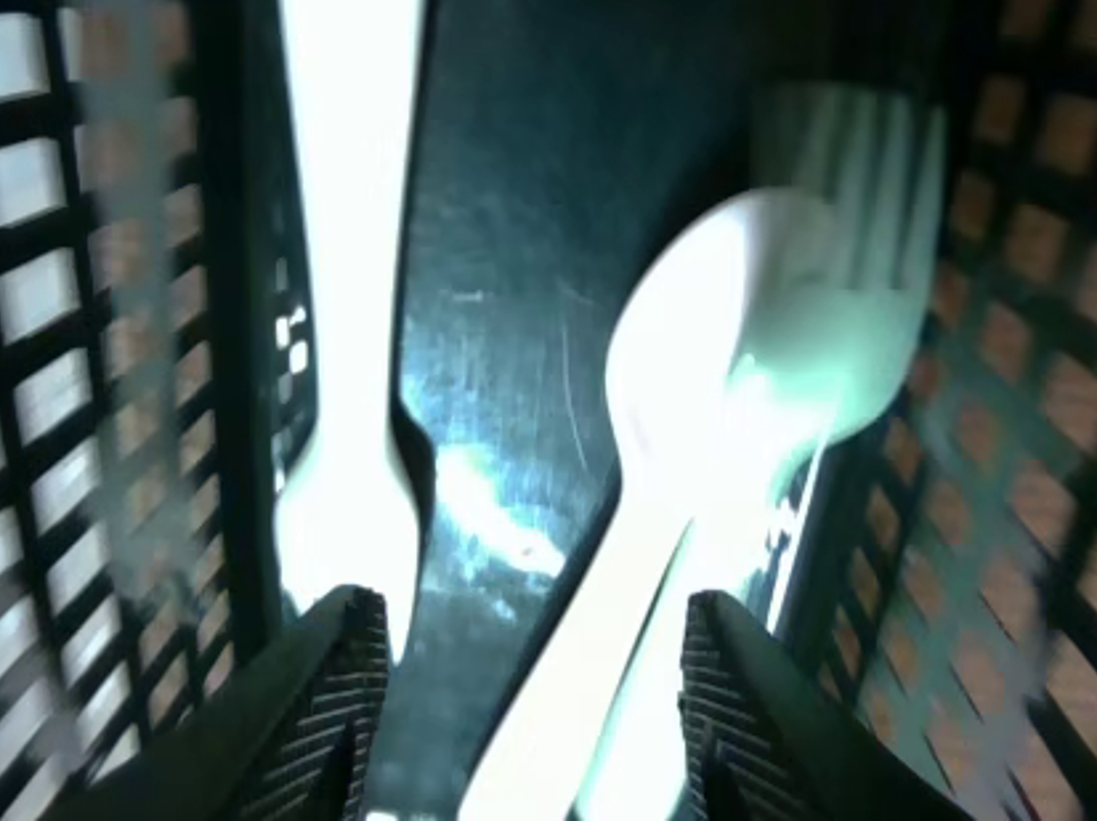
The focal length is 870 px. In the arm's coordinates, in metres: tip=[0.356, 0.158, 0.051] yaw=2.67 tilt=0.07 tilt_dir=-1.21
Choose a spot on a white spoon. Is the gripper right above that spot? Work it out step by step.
White spoon: at (681, 365)
Spot straight below the gripper: (547, 415)
Offset right in the image ≈ 0.021 m
Offset up in the image ≈ 0.015 m
Image right, in the arm's axes = (cos(yaw), sin(yaw)) = (cos(2.67), sin(2.67)) = (-0.891, 0.454)
Image up, in the arm's axes = (-sin(yaw), cos(yaw)) = (-0.454, -0.891)
Move = offset right * image right + offset up * image up = 0.021 * (-0.891, 0.454) + 0.015 * (-0.454, -0.891) = (-0.026, -0.004) m
Goal = tip + move = (0.356, 0.158) + (-0.026, -0.004) = (0.330, 0.154) m
Distance to move = sqrt((-0.026)^2 + (-0.004)^2) = 0.026 m
Lined up (within 0.02 m)? 0.026 >= 0.02, so no
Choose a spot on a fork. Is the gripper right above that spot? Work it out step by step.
Fork: at (872, 144)
Spot straight below the gripper: (547, 415)
Offset right in the image ≈ 0.046 m
Offset up in the image ≈ 0.049 m
Image right, in the arm's axes = (cos(yaw), sin(yaw)) = (cos(2.67), sin(2.67)) = (-0.891, 0.454)
Image up, in the arm's axes = (-sin(yaw), cos(yaw)) = (-0.454, -0.891)
Move = offset right * image right + offset up * image up = 0.046 * (-0.891, 0.454) + 0.049 * (-0.454, -0.891) = (-0.063, -0.023) m
Goal = tip + move = (0.356, 0.158) + (-0.063, -0.023) = (0.293, 0.135) m
Distance to move = sqrt((-0.063)^2 + (-0.023)^2) = 0.067 m
Lined up (within 0.02 m)? 0.067 >= 0.02, so no
